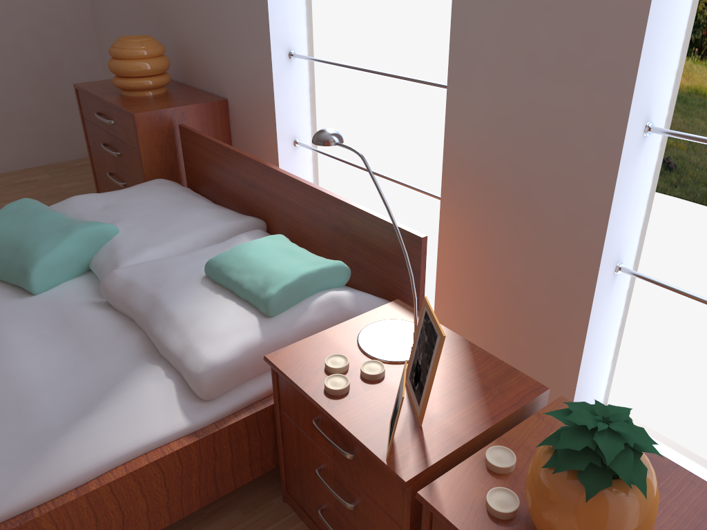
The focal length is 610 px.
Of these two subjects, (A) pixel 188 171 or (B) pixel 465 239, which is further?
(A) pixel 188 171

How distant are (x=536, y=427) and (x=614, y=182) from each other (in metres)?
0.57

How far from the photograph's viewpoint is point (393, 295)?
5.39ft

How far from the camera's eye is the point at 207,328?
144cm

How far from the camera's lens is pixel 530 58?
1.39 m

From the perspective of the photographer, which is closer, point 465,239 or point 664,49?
point 664,49

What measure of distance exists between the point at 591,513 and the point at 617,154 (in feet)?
2.63

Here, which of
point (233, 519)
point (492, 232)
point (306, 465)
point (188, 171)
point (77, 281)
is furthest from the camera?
point (188, 171)

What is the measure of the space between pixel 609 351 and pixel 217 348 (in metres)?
1.01

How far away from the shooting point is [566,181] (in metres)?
1.41

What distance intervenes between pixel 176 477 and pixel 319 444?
0.31 m

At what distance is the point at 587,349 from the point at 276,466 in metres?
0.81

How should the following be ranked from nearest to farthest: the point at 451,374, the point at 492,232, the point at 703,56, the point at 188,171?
1. the point at 451,374
2. the point at 492,232
3. the point at 188,171
4. the point at 703,56

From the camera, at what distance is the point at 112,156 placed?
2.83 metres

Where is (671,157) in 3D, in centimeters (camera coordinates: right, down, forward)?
(171, -58, 329)

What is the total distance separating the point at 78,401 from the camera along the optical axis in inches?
53.5

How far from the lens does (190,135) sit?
2424 mm

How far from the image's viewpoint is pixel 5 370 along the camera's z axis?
1.42m

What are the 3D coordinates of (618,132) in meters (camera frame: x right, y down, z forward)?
(0.55, -0.28, 1.27)

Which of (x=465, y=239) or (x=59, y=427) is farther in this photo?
(x=465, y=239)

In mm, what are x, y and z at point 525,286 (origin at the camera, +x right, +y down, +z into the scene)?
(450, 55, 1598)

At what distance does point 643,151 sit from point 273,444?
1.06 meters

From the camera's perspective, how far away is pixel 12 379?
4.61 ft
